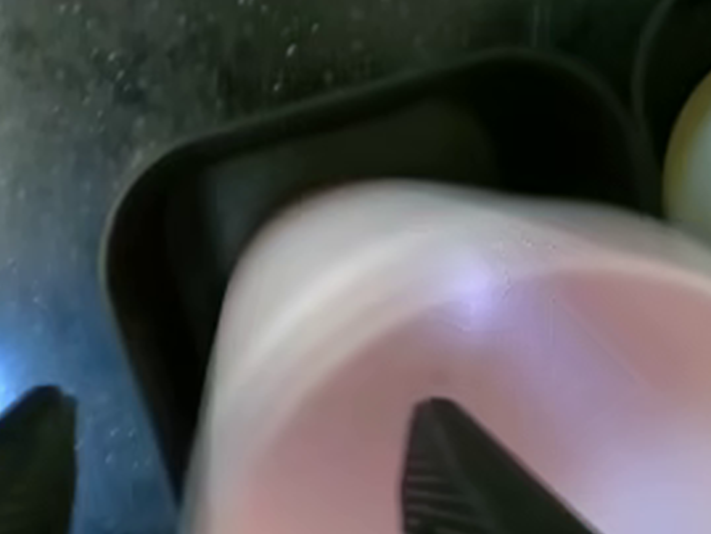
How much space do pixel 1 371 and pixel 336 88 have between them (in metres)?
0.091

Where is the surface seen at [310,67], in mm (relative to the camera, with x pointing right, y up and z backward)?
(-9, 41, -176)

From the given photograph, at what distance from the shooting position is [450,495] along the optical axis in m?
0.081

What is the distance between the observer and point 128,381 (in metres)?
0.177

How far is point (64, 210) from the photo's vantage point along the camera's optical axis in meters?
0.168

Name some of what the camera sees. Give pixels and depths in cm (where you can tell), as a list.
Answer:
- pink cup (532, 400)
- black rack (294, 173): 17.5 cm

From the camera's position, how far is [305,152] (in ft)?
0.574

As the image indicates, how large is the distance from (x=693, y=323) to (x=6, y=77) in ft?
0.419

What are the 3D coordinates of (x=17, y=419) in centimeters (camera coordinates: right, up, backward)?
(-3.7, -1.7, -9.2)

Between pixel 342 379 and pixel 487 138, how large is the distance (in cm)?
9.9

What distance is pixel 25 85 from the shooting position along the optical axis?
162mm

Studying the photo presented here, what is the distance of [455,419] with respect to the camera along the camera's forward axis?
9.0 cm

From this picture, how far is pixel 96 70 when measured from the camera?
0.165 metres

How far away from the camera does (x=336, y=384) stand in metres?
0.097

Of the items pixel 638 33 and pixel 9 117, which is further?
pixel 638 33
